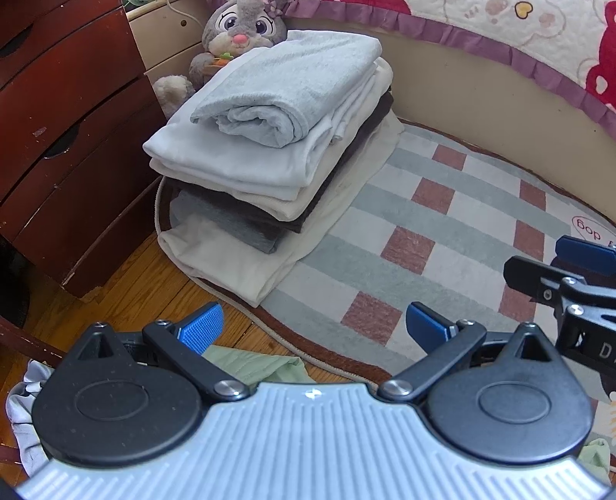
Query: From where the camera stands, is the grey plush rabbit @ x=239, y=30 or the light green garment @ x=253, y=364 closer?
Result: That's the light green garment.
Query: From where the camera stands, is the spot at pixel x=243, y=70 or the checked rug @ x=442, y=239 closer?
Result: That's the spot at pixel x=243, y=70.
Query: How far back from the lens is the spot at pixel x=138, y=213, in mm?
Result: It's roughly 461 mm from the lens.
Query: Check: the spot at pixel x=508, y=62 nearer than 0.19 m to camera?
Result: nope
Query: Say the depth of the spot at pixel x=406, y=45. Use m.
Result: Approximately 0.49 m.
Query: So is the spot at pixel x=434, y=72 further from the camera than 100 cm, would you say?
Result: nope
